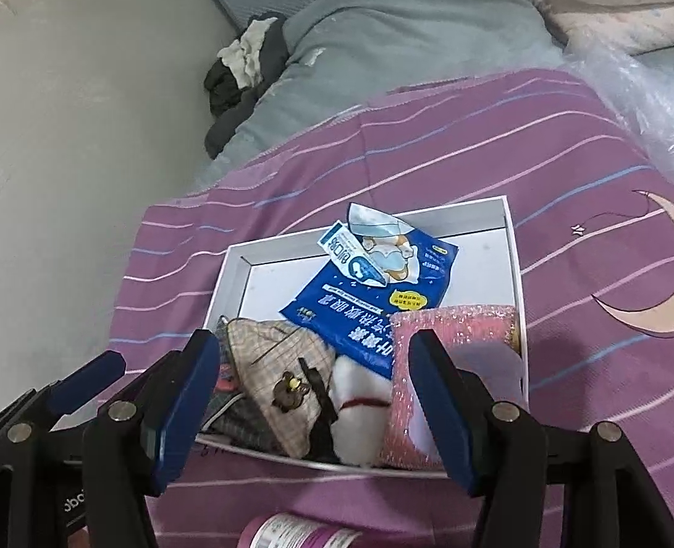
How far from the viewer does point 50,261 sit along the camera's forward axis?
0.444 metres

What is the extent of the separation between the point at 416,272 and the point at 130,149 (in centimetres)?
58.9

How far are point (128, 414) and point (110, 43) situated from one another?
0.788 m

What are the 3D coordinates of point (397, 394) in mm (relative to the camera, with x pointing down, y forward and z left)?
(75, 225, -38)

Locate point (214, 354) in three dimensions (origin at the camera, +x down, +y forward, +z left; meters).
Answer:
(0.025, 0.108, 0.036)

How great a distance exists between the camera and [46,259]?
437 millimetres

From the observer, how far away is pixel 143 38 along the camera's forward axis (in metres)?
0.630

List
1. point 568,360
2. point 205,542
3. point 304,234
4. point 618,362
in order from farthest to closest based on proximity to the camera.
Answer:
1. point 304,234
2. point 205,542
3. point 568,360
4. point 618,362

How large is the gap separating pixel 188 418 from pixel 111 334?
39.3cm

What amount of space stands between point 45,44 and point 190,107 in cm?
38.7

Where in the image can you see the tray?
(509, 256)

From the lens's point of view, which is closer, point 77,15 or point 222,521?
point 222,521

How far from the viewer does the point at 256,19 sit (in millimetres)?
865

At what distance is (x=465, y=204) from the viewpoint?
276 mm

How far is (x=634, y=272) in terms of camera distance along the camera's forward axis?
0.666ft

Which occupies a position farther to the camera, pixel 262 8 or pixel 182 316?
pixel 262 8

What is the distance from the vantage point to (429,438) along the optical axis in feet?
0.598

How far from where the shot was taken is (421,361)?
0.108m
